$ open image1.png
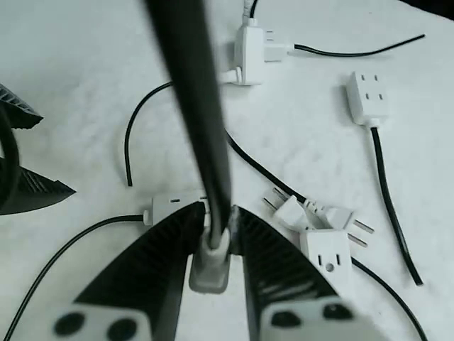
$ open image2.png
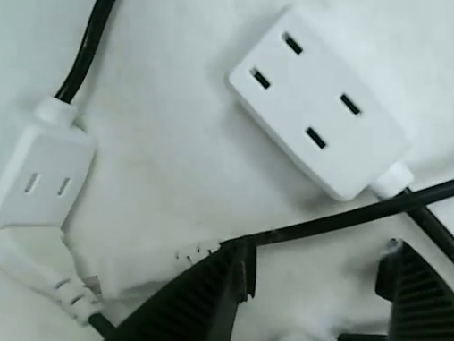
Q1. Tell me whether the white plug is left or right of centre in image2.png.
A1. right

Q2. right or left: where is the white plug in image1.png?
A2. right

